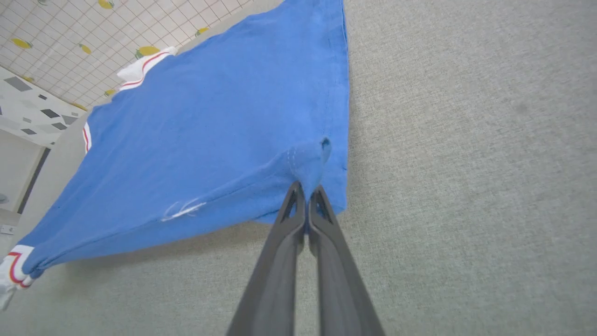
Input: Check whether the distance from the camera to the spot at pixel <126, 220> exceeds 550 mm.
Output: no
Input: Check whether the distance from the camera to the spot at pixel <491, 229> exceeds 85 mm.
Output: yes
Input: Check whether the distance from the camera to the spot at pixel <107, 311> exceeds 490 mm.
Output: no
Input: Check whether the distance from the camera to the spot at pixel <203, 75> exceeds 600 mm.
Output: no
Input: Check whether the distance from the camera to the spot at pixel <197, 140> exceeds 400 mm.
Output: no
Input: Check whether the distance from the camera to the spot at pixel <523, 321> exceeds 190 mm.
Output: no
